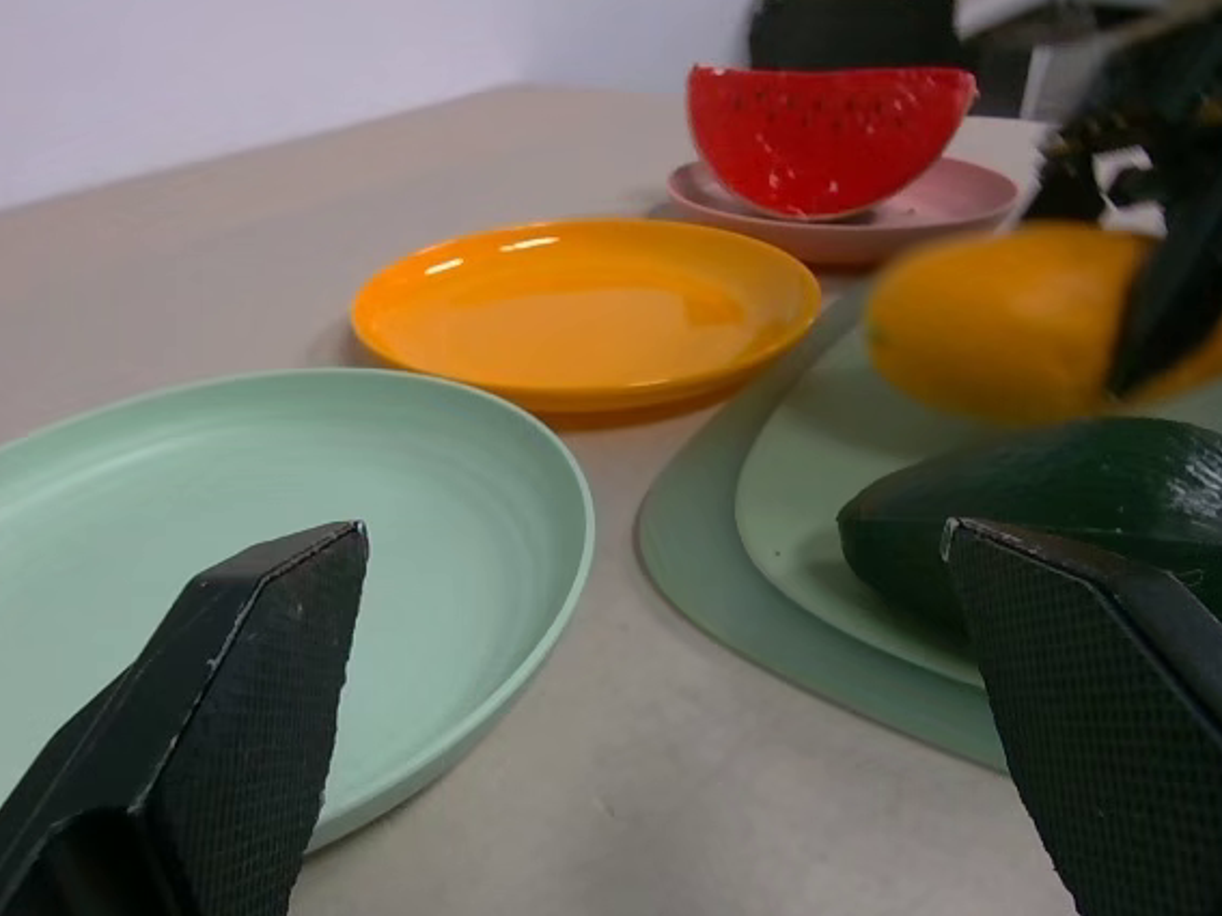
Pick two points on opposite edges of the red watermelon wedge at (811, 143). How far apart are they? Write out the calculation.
Real size ≈ 13.3 cm
Opposite edges: (694, 142), (944, 145)
Size in the image = √((944 - 694)² + (145 - 142)²) = 250 px
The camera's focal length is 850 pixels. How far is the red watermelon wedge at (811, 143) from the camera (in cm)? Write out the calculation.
Depth = focal length · real size / size in the image = 850 · 13.3 / 250 = 45.2 cm
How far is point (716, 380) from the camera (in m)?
0.291
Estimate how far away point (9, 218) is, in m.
0.574
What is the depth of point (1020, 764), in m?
0.087
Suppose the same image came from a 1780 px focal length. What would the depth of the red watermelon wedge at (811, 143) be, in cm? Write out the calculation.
Depth = focal length · real size / size in the image = 1780 · 13.3 / 250 = 94.7 cm
